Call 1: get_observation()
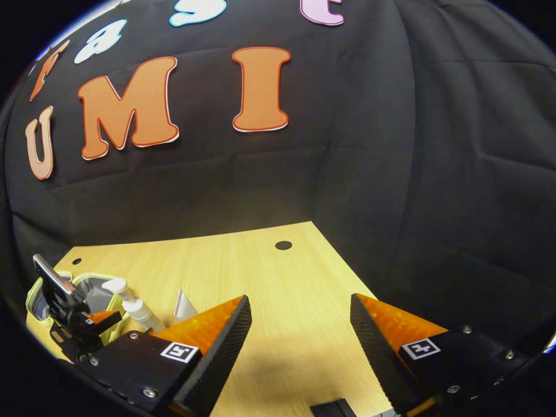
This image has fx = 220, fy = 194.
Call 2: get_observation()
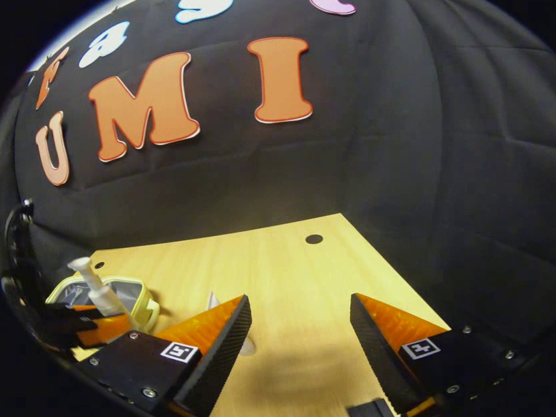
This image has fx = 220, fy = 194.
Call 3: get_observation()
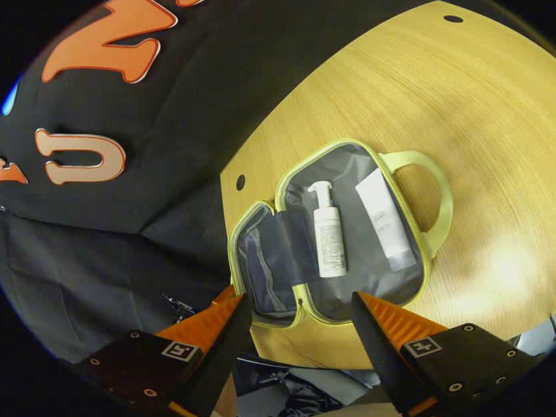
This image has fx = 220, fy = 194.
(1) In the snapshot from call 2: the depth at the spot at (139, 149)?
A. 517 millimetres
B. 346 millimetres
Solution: A. 517 millimetres
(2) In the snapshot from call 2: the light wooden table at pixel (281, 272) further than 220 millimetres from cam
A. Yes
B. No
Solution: A. Yes
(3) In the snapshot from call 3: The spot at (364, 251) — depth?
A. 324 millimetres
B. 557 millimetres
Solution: A. 324 millimetres
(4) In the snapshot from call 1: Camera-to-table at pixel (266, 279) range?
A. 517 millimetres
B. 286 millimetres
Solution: A. 517 millimetres
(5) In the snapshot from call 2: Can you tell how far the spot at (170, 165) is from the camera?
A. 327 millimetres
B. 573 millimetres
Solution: B. 573 millimetres
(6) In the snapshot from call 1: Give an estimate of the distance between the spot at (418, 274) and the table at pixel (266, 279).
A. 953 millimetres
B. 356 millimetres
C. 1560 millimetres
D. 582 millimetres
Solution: D. 582 millimetres
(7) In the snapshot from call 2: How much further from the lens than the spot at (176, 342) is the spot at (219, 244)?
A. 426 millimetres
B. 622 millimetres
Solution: B. 622 millimetres
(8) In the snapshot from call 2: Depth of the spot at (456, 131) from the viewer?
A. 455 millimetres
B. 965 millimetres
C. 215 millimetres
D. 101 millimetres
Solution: A. 455 millimetres
